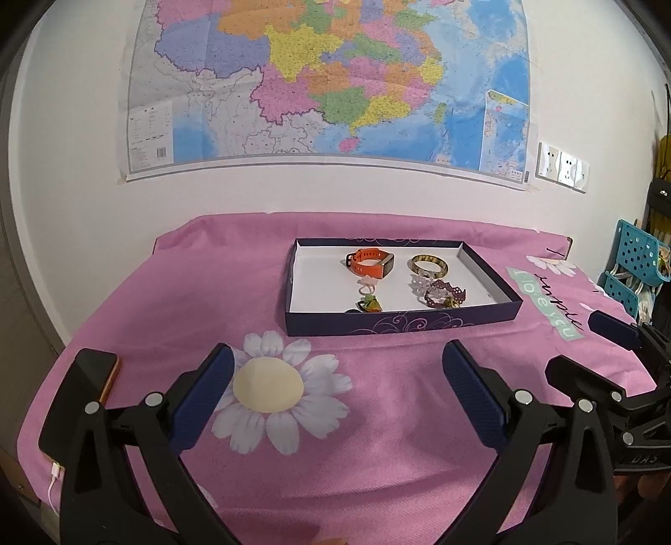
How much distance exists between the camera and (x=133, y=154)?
396 mm

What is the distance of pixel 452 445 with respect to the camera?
0.153m

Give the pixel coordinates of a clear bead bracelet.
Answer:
(420, 283)

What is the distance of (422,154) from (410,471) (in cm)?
49.2

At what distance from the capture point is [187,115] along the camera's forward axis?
0.377 meters

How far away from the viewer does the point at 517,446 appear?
0.042m

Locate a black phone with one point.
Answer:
[82, 390]

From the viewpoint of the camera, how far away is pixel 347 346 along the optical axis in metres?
0.253

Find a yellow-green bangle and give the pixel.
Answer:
(429, 265)

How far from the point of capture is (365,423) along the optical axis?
0.582ft

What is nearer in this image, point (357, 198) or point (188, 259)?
point (188, 259)

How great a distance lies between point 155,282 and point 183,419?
1.156 ft

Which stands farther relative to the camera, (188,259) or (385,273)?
(188,259)

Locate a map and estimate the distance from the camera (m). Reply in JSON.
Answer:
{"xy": [327, 80], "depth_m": 0.369}

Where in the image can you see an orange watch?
[371, 263]

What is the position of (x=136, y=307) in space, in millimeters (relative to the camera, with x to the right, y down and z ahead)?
(-274, 50, 271)

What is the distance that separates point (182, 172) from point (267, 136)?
19.8 cm

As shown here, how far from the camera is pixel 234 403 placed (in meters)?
0.183

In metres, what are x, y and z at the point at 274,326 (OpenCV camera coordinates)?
(-0.069, 0.061, 0.272)

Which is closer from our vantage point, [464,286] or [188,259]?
[464,286]

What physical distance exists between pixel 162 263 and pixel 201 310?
0.585ft

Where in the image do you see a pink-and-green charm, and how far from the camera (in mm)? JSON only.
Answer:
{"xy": [368, 301], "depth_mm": 307}

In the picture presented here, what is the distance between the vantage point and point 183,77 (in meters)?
0.334
